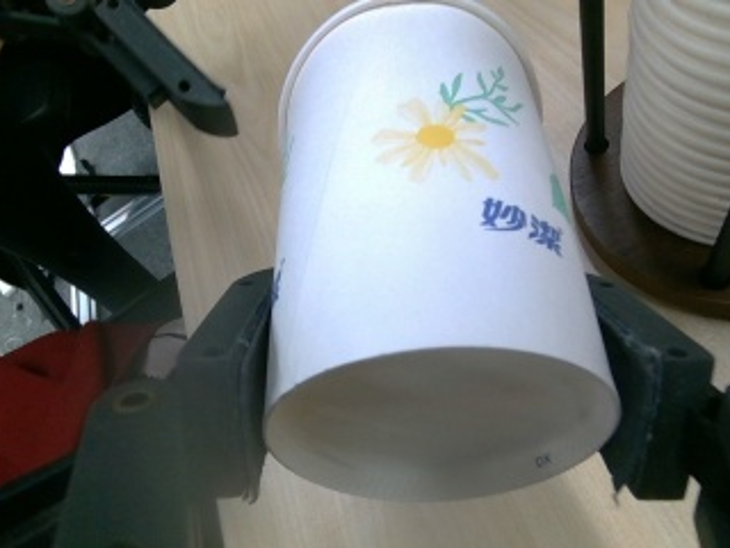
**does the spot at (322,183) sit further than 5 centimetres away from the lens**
Yes.

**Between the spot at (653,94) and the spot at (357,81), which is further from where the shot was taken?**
The spot at (653,94).

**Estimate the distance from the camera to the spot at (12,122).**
34.8 centimetres.

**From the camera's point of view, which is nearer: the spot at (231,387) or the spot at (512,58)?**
The spot at (231,387).

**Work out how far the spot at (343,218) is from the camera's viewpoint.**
6.5 centimetres.

